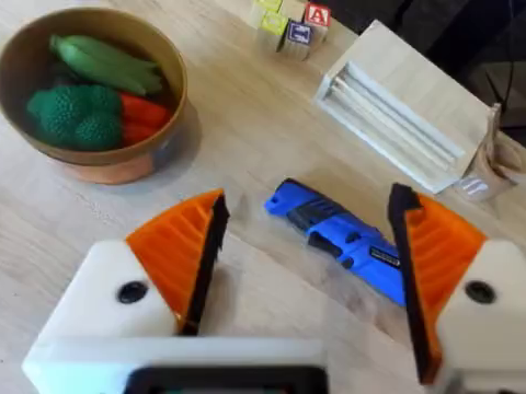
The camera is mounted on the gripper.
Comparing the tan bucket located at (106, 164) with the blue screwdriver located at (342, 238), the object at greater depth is the blue screwdriver.
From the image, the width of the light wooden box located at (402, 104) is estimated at 5 inches.
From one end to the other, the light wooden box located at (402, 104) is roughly 8 inches.
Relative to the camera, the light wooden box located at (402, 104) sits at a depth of 19 inches.
